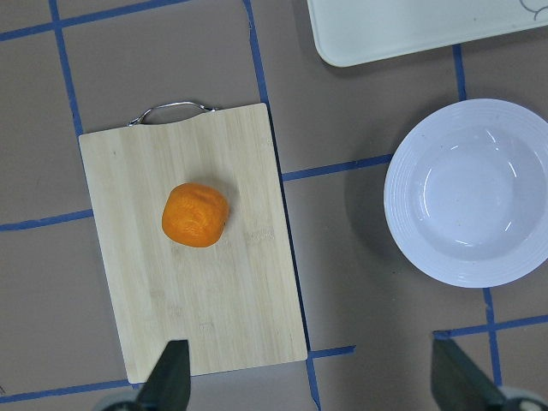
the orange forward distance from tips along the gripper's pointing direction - 28.7 centimeters
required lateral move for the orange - left
